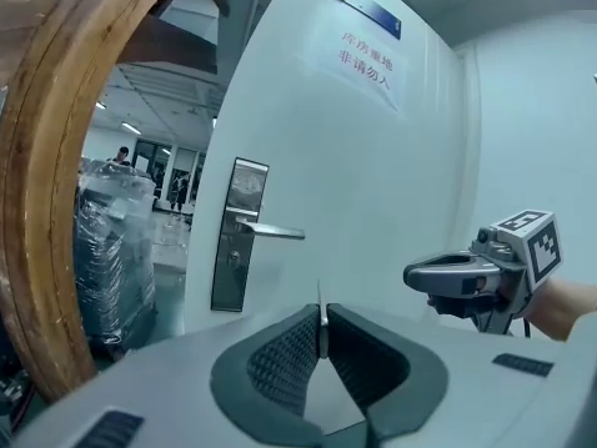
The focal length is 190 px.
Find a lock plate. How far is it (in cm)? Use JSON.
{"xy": [231, 257], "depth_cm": 37.4}
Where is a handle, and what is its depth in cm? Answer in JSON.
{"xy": [271, 228], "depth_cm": 34.4}
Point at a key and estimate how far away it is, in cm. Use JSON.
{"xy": [322, 326], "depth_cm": 9.6}
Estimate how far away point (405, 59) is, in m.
0.527
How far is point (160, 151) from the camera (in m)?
3.229
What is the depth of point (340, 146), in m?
0.459
